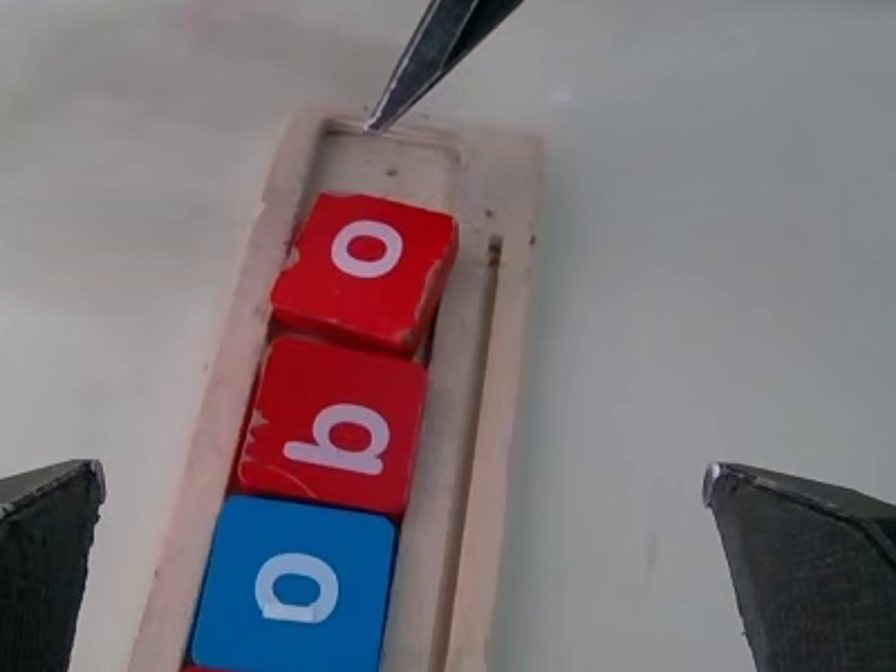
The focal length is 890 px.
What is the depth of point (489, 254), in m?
0.189
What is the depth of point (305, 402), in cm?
16.5
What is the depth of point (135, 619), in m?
0.159
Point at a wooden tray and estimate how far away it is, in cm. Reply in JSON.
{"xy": [469, 171], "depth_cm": 20.0}
